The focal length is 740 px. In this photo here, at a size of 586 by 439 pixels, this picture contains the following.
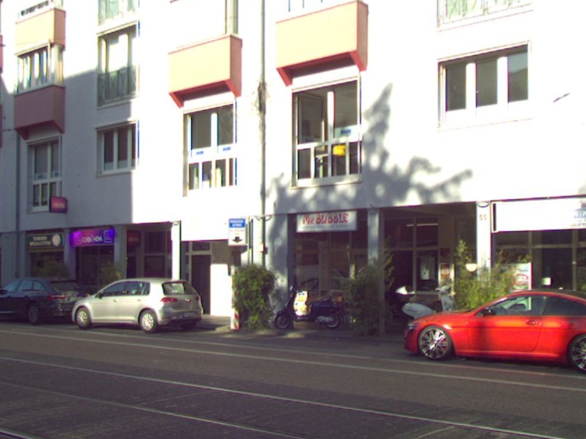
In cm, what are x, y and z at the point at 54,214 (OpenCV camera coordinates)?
(-876, -20, 2666)

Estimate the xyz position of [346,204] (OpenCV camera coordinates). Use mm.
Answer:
(1309, -358, 18844)

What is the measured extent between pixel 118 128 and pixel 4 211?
720cm

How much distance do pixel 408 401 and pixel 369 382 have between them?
8.41 feet

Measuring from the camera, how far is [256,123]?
68.0ft

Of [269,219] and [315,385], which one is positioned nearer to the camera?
[315,385]

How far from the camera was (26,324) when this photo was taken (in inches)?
883

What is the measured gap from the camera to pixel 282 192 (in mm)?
20067

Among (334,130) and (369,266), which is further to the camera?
(369,266)

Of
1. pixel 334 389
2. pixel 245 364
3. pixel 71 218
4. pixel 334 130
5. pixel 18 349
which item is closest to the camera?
pixel 334 389

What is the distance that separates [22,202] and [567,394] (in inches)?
840

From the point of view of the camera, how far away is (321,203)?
19.5m

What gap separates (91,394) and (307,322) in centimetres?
917

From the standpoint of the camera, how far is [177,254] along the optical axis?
22339 millimetres

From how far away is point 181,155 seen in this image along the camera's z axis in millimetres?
22411

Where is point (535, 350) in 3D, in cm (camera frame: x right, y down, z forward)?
(419, 222, 1316)

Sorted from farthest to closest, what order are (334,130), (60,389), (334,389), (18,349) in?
(18,349) > (334,130) > (334,389) > (60,389)

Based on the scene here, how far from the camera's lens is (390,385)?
13.4 meters

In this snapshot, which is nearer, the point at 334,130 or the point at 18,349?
the point at 334,130

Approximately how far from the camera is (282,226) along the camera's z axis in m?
20.0

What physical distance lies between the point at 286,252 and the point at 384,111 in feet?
14.7

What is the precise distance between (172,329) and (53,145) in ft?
34.5

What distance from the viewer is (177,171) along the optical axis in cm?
2258
